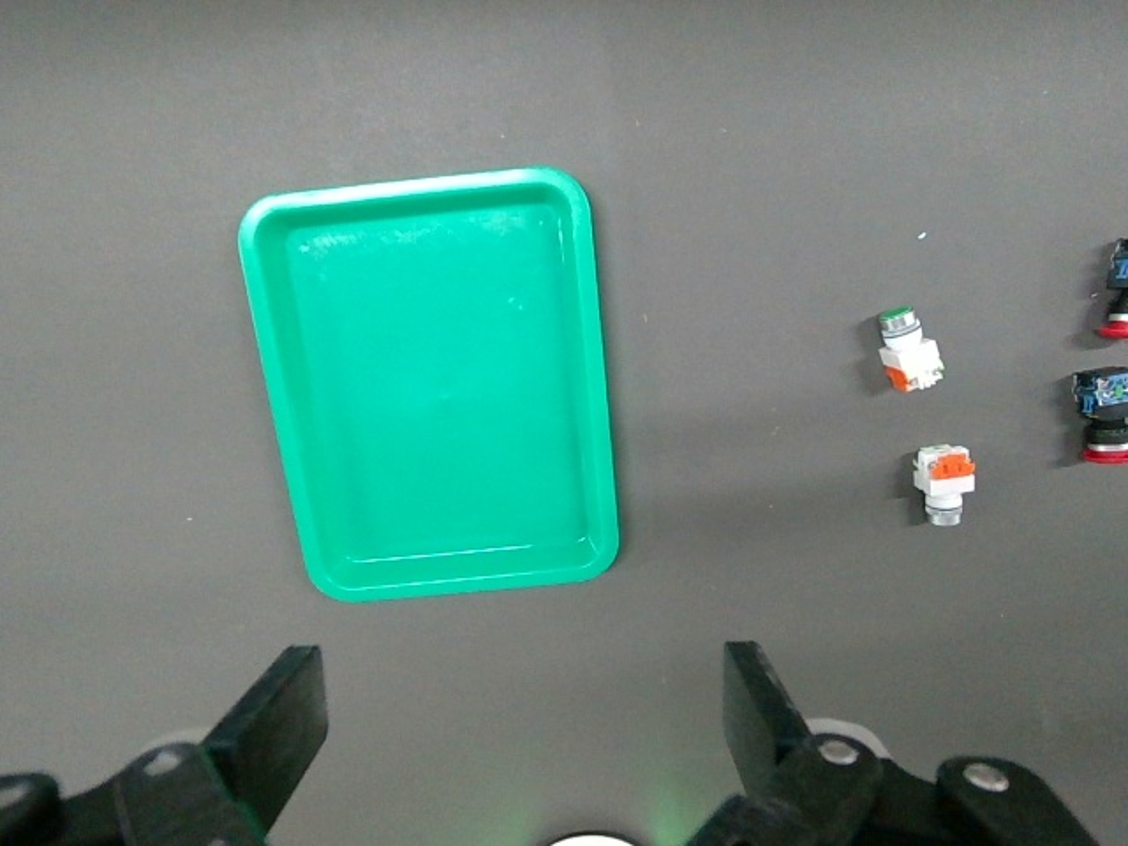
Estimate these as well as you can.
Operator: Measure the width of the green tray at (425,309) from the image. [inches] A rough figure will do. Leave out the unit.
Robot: 10
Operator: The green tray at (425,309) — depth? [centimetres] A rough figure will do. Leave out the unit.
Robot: 55
